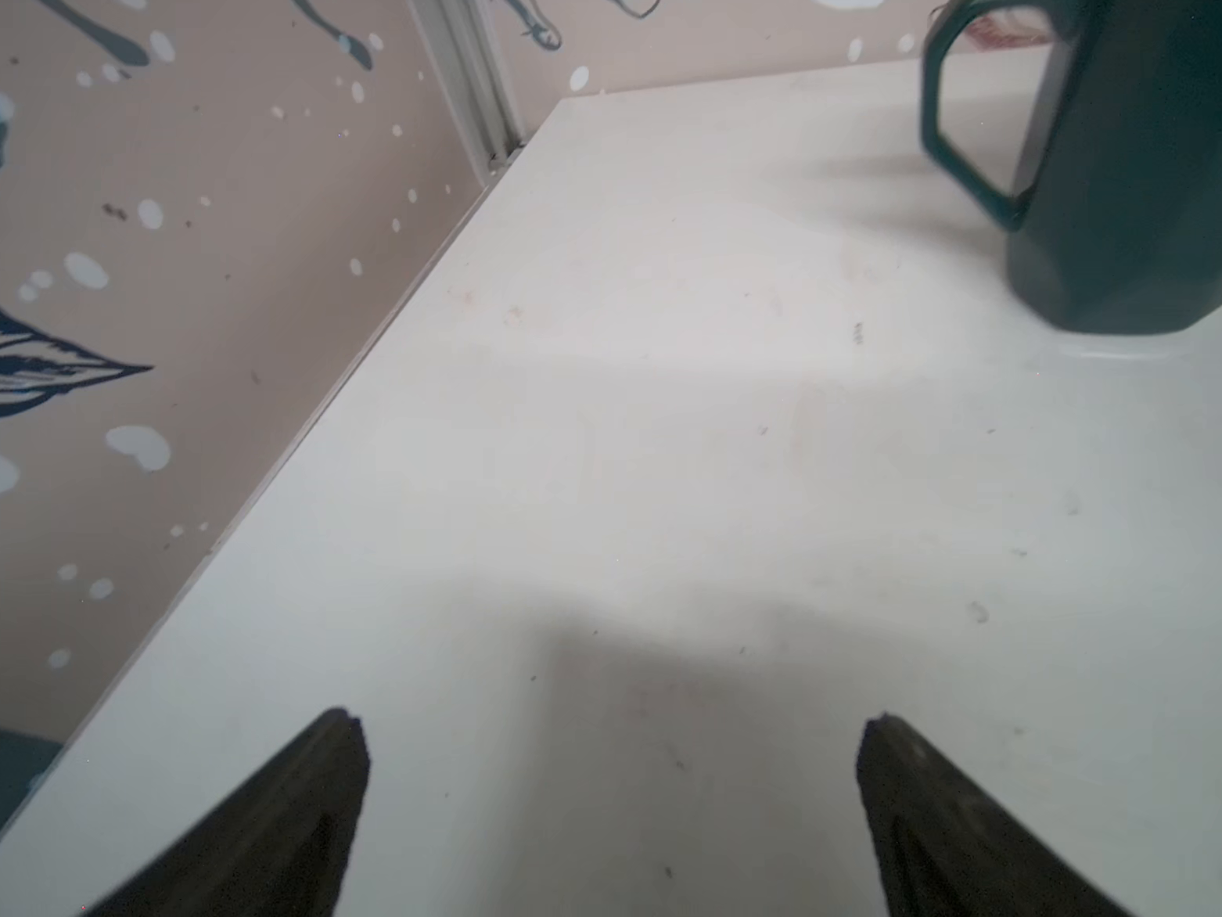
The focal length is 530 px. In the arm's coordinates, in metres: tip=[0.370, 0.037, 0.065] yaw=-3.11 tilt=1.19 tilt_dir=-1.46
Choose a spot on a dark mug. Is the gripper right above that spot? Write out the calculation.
Dark mug: pixel (1175, 156)
Going straight down, the gripper lands at: (658, 791)
Gap right in the picture ~ 0.154 m
Gap up in the picture ~ 0.119 m
Picture right, in the arm's axes = (cos(yaw), sin(yaw)) = (cos(-3.11), sin(-3.11)) = (-1.000, -0.032)
Picture up, in the arm's axes = (-sin(yaw), cos(yaw)) = (0.032, -1.000)
Move = gap right * picture right + gap up * picture up = 0.154 * (-1.000, -0.032) + 0.119 * (0.032, -1.000) = (-0.150, -0.124) m
Goal = tip + move = (0.370, 0.037) + (-0.150, -0.124) = (0.220, -0.087) m
Distance to move = sqrt((-0.150)**2 + (-0.124)**2) = 0.195 m
Lined up (within 0.02 m)? 0.195 >= 0.02, so no
